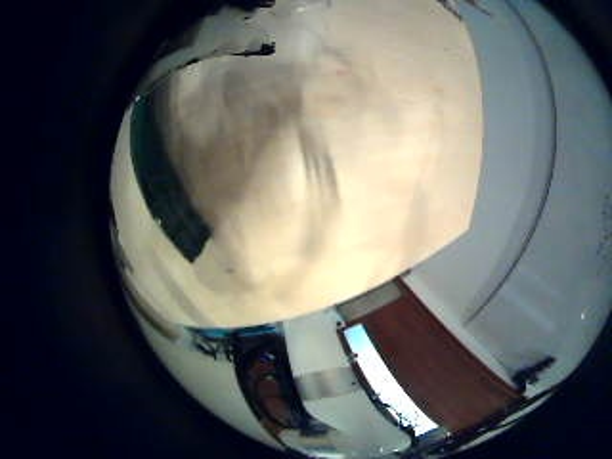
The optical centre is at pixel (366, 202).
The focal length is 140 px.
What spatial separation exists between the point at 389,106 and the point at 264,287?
0.227m

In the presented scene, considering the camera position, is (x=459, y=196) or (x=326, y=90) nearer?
(x=326, y=90)

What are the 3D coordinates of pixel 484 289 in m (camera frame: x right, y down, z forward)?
(0.767, 0.573, 0.667)

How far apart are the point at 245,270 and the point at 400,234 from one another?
184mm

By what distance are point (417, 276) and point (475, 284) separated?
0.700 m

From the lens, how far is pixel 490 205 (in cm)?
58.7

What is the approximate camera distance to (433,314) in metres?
1.022

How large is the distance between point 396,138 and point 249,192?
0.452 ft

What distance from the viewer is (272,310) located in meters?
0.136

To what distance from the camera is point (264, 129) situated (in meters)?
0.082

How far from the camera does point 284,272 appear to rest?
4.99 inches

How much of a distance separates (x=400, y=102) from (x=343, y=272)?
0.197m

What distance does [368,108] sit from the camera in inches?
4.30

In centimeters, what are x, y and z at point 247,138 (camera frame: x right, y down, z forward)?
(-8.6, -4.6, 7.8)

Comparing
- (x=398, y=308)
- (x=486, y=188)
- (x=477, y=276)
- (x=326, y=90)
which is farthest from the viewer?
(x=398, y=308)

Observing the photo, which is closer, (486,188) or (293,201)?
(293,201)

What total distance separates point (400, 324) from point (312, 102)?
1560 mm

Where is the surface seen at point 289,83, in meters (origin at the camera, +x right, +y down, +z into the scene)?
(-0.057, -0.087, 0.076)

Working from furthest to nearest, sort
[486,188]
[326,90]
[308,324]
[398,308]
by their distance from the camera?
1. [398,308]
2. [486,188]
3. [308,324]
4. [326,90]

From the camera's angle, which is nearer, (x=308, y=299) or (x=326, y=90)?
(x=326, y=90)

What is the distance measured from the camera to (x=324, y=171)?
11.3 centimetres

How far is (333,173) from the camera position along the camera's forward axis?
4.62 inches

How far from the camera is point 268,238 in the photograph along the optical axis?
109 millimetres
